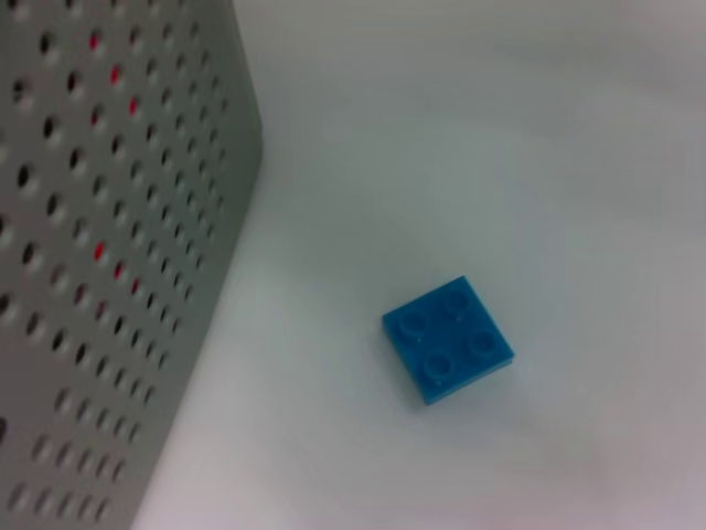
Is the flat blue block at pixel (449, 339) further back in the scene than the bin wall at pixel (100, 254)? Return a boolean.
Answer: true
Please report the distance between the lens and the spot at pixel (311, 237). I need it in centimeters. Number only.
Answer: 24.6
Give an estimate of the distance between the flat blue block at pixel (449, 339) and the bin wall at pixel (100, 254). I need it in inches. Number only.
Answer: 4.5
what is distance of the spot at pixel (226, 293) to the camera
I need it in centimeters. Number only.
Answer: 24.0
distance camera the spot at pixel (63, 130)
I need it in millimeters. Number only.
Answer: 126
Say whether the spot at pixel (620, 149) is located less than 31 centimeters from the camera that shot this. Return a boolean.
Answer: true
